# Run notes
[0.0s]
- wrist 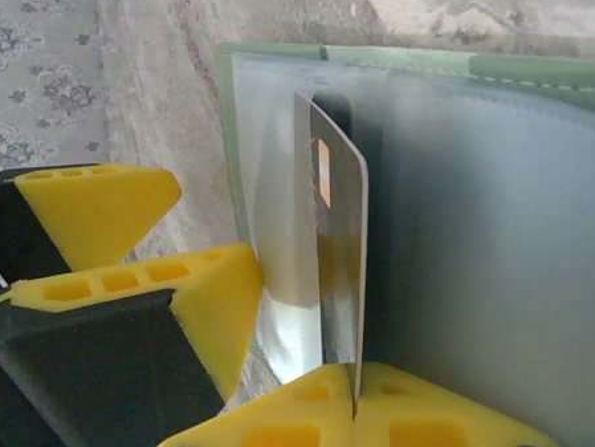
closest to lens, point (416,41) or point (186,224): point (416,41)
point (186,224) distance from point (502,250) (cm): 22
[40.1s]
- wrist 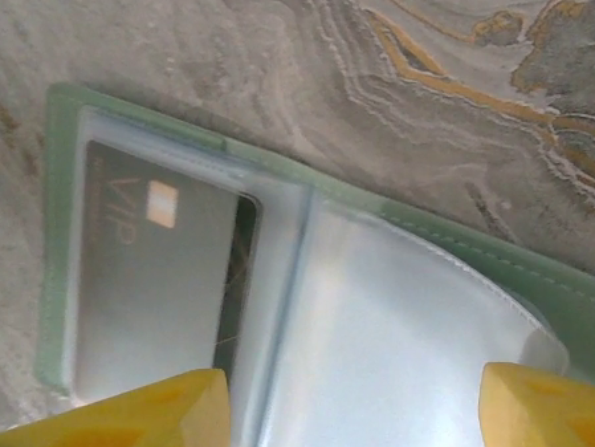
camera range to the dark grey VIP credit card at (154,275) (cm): 15
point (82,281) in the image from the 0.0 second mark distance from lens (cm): 13
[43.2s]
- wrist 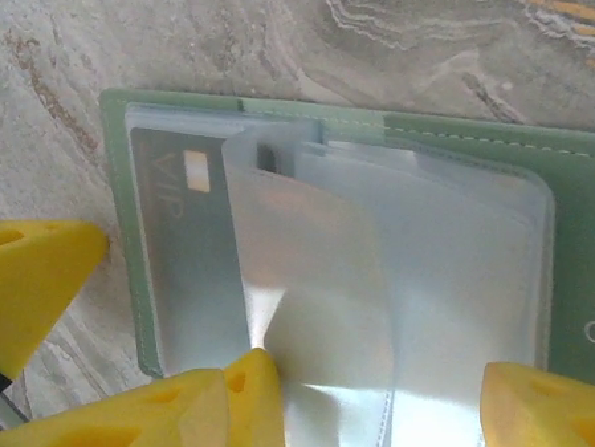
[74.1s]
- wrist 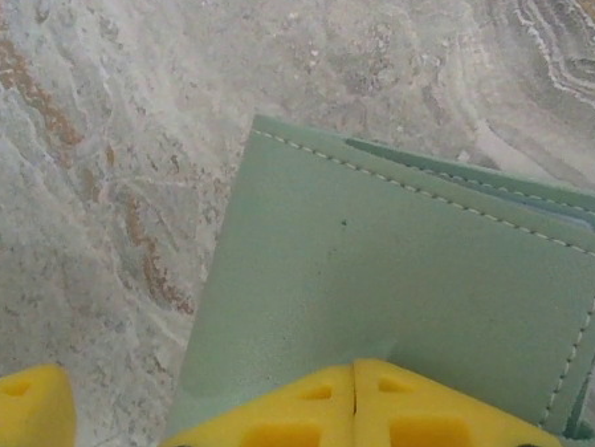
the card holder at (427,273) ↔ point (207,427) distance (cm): 4
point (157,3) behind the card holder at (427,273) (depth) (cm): 3
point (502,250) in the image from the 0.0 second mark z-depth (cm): 7
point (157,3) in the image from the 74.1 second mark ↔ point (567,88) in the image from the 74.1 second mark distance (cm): 9
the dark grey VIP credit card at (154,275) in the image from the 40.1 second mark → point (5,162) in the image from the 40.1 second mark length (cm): 7
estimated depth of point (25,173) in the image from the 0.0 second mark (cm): 22
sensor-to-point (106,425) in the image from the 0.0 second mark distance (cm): 12
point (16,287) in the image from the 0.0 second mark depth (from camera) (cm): 13
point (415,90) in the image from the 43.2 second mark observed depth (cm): 11
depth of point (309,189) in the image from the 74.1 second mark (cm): 9
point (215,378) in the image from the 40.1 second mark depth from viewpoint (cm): 9
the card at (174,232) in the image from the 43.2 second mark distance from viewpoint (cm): 16
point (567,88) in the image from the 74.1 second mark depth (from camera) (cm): 9
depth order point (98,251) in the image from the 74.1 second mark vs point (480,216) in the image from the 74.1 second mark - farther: point (98,251) in the image from the 74.1 second mark
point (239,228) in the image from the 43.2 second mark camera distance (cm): 13
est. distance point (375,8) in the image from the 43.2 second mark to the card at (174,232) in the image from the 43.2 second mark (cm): 9
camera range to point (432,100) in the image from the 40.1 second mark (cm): 11
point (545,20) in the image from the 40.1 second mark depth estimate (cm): 9
